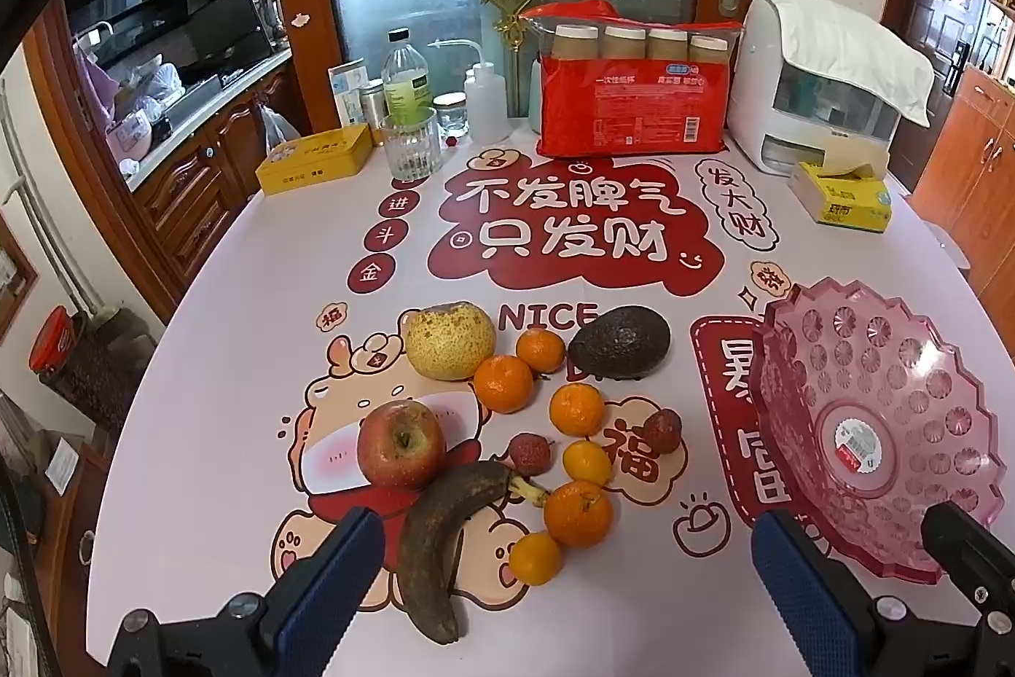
Input: Tapping the pink fruit bowl at x=884, y=429 on its right edge sends it which way, away from the centre or toward the centre of the image?
Output: toward the centre
Input: If we keep only the pixel columns to the right of the orange at x=576, y=514's center, is the apple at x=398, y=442's center kept?
Output: no
Input: In the camera's view, should the gripper head right or left to get from the orange at x=576, y=514 to the apple?
Output: left
